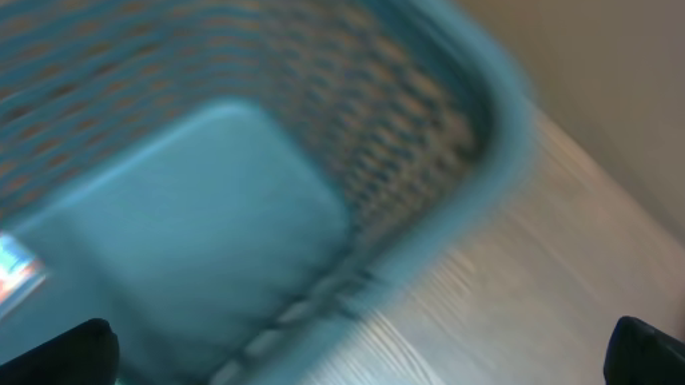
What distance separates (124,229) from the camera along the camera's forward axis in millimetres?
421

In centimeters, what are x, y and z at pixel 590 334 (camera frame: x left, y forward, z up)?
(-29.3, 50.5, -16.8)

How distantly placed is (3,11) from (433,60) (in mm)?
253

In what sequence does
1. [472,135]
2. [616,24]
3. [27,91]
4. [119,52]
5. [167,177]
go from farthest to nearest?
1. [616,24]
2. [167,177]
3. [119,52]
4. [27,91]
5. [472,135]

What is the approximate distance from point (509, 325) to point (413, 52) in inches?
14.04

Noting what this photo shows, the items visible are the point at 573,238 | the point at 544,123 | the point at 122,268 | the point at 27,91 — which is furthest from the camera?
the point at 544,123

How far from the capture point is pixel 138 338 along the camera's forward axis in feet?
1.278

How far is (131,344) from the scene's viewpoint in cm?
38.7

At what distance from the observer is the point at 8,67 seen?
281 millimetres

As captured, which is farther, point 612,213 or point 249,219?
point 612,213

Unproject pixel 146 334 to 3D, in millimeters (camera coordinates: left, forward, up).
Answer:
(178, 393, -129)

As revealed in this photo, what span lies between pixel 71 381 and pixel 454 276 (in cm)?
46.3

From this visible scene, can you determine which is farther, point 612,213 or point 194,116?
point 612,213

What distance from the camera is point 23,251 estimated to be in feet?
1.273

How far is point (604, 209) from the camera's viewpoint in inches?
22.78

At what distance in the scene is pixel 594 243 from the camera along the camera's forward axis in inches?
21.82

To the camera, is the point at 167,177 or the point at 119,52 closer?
the point at 119,52

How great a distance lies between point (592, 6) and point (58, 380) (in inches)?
23.42

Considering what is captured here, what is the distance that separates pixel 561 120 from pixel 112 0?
56.6cm

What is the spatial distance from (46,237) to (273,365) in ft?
1.061

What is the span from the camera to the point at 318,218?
46.7 centimetres

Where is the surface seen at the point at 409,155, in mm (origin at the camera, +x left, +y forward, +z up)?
(-51, 335, 28)

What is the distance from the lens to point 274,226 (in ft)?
1.490
